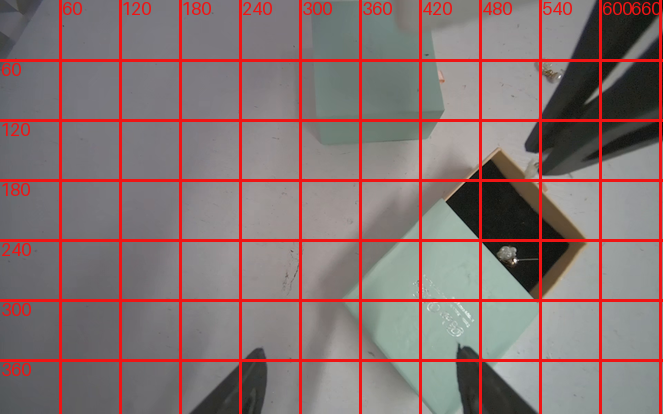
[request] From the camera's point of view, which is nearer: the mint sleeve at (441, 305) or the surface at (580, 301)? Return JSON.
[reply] {"result": "mint sleeve at (441, 305)"}
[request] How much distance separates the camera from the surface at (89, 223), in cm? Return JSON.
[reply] {"result_cm": 18.2}
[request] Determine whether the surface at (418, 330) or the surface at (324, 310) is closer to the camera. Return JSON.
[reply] {"result": "surface at (418, 330)"}
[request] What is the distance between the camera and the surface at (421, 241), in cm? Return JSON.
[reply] {"result_cm": 15.0}
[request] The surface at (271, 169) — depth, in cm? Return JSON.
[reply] {"result_cm": 19.2}
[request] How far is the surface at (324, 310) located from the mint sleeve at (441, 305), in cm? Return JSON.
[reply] {"result_cm": 8.0}
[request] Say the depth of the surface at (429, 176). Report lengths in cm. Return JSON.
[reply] {"result_cm": 19.2}
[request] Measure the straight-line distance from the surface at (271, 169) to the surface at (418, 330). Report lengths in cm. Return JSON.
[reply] {"result_cm": 15.4}
